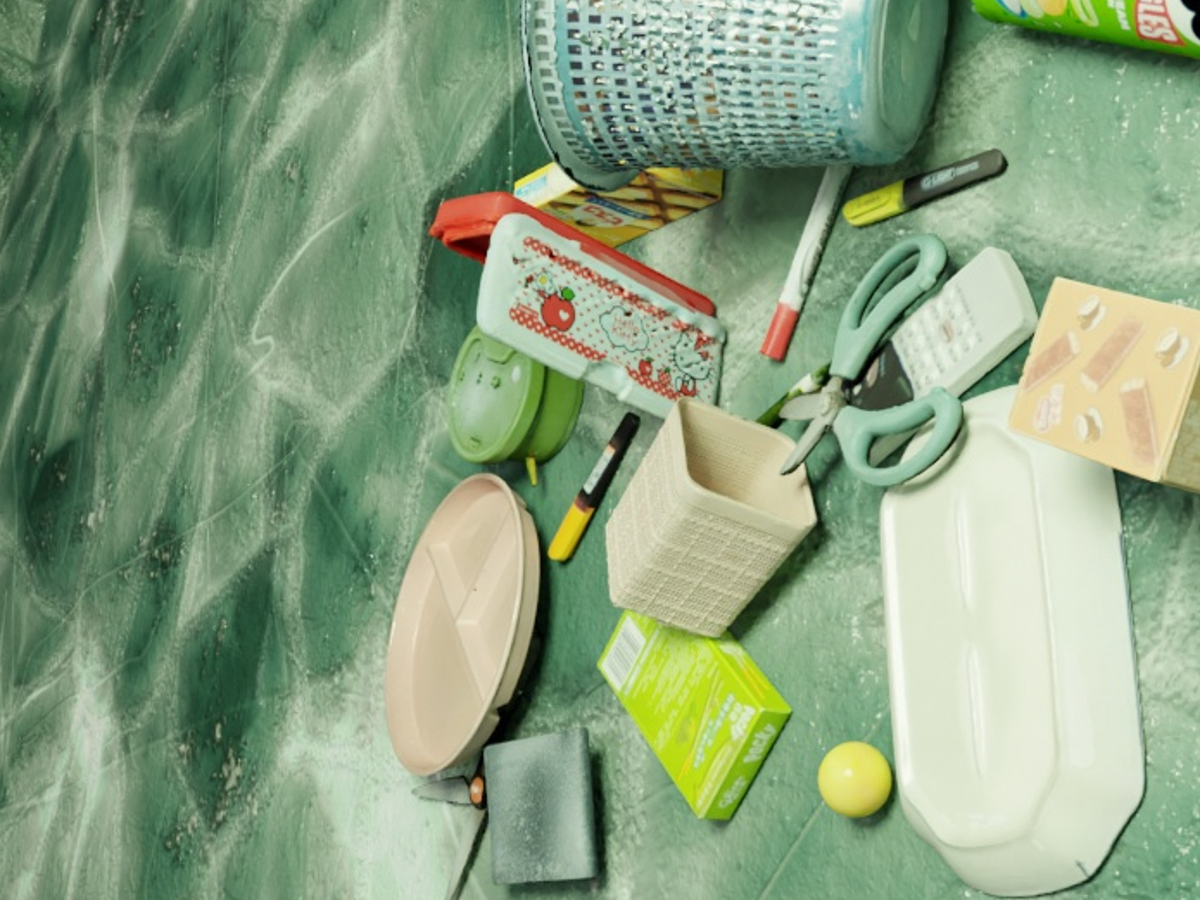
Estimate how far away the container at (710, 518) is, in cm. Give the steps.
Opposite edges: (766, 427), (658, 621)
Real span across the line of sight ≈ 13.6 cm
Apparent span = √((766 − 658)² + (621 − 427)²) = 222 px
Focal length ≈ 1580 px
Depth = focal length × real span ÷ apparent span = 1580 × 13.6 ÷ 222 = 96.8 cm
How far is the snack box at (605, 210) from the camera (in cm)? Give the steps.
Opposite edges: (512, 189), (722, 197)
Real span across the line of sight ≈ 15.0 cm
Apparent span = √((722 − 512)² + (197 − 189)²) = 210 px
Depth = focal length × real span ÷ apparent span = 1580 × 15.0 ÷ 210 = 112.9 cm
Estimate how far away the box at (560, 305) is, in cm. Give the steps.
Opposite edges: (431, 230), (721, 380)
Real span across the line of sight ≈ 20.9 cm
Apparent span = √((721 − 431)² + (380 − 230)²) = 326 px
Depth = focal length × real span ÷ apparent span = 1580 × 20.9 ÷ 326 = 101.3 cm
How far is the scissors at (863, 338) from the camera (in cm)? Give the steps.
Opposite edges: (899, 242), (899, 485)
Real span across the line of sight ≈ 13.9 cm
Apparent span = 485 − 242 = 243 px
Depth = focal length × real span ÷ apparent span = 1580 × 13.9 ÷ 243 = 90.4 cm
